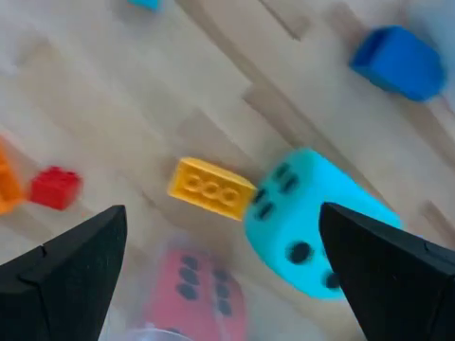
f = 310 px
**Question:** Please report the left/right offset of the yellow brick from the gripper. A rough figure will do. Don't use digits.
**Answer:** Three millimetres left.

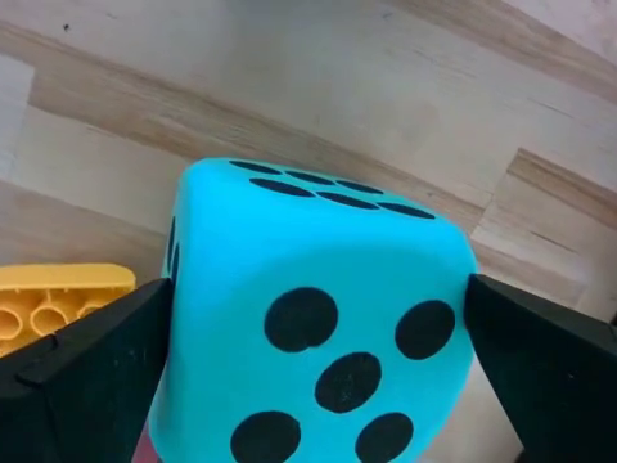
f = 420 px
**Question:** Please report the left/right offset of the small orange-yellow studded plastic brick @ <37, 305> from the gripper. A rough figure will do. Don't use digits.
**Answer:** Ninety-five millimetres left.

